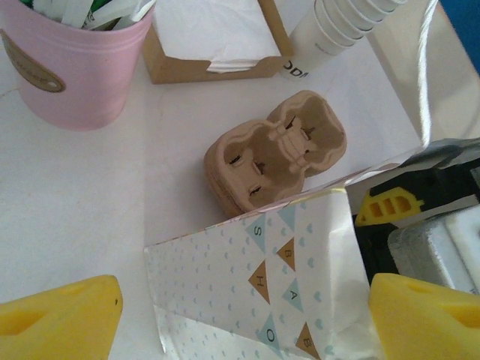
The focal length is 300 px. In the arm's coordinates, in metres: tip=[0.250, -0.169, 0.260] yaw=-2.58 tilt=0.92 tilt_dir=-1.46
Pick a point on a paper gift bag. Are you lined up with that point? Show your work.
Paper gift bag: at (268, 284)
Spot straight below the gripper: (126, 289)
Gap right in the image ≈ 0.024 m
Gap up in the image ≈ 0.002 m
Image right, in the arm's axes = (cos(yaw), sin(yaw)) = (cos(-2.58), sin(-2.58)) = (-0.846, -0.533)
Image up, in the arm's axes = (-sin(yaw), cos(yaw)) = (0.533, -0.846)
Move = gap right × image right + gap up × image up = 0.024 × (-0.846, -0.533) + 0.002 × (0.533, -0.846) = (-0.019, -0.014) m
Target = tip + move = (0.250, -0.169) + (-0.019, -0.014) = (0.231, -0.183) m
Length of the move = √((-0.019)² + (-0.014)²) = 0.024 m
Lined up (within 0.02 m)? 0.024 ≥ 0.02, so no
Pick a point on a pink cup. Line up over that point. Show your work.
Pink cup: at (76, 71)
Spot straight below the gripper: (126, 289)
Gap right in the image ≈ -0.072 m
Gap up in the image ≈ 0.155 m
Image right, in the arm's axes = (cos(yaw), sin(yaw)) = (cos(-2.58), sin(-2.58)) = (-0.846, -0.533)
Image up, in the arm's axes = (-sin(yaw), cos(yaw)) = (0.533, -0.846)
Move = gap right × image right + gap up × image up = -0.072 × (-0.846, -0.533) + 0.155 × (0.533, -0.846) = (0.144, -0.093) m
Target = tip + move = (0.250, -0.169) + (0.144, -0.093) = (0.394, -0.262) m
Length of the move = √(0.144² + (-0.093)²) = 0.171 m
Lined up to begin with (within 0.02 m)? 0.171 ≥ 0.02, so no
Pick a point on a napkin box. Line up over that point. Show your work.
Napkin box: at (166, 69)
Spot straight below the gripper: (126, 289)
Gap right in the image ≈ 0.009 m
Gap up in the image ≈ 0.246 m
Image right, in the arm's axes = (cos(yaw), sin(yaw)) = (cos(-2.58), sin(-2.58)) = (-0.846, -0.533)
Image up, in the arm's axes = (-sin(yaw), cos(yaw)) = (0.533, -0.846)
Move = gap right × image right + gap up × image up = 0.009 × (-0.846, -0.533) + 0.246 × (0.533, -0.846) = (0.124, -0.213) m
Target = tip + move = (0.250, -0.169) + (0.124, -0.213) = (0.374, -0.382) m
Length of the move = √(0.124² + (-0.213)²) = 0.246 m
Lined up to begin with (within 0.02 m)? 0.246 ≥ 0.02, so no
